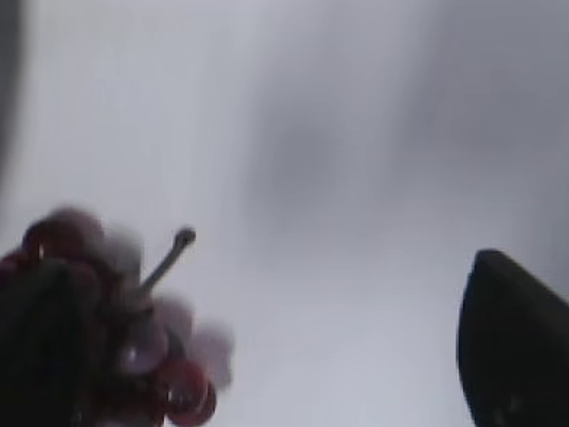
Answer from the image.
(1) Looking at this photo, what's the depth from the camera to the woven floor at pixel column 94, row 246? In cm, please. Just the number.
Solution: no woven floor visible
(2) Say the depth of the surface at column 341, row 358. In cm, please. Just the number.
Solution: 25.4
